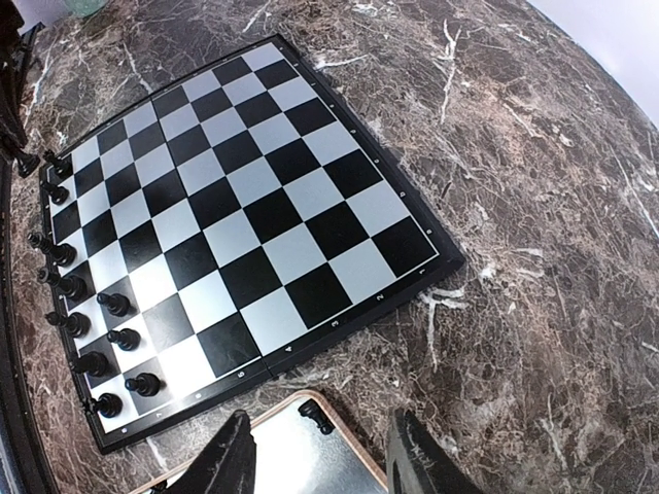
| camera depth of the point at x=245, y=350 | 0.206 m |
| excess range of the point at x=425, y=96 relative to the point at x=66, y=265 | 0.056 m |
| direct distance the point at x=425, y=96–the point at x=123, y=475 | 0.396 m |
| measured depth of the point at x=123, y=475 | 0.191 m |
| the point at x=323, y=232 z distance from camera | 0.229 m |
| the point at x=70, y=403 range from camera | 0.211 m |
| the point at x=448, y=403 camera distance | 0.201 m |
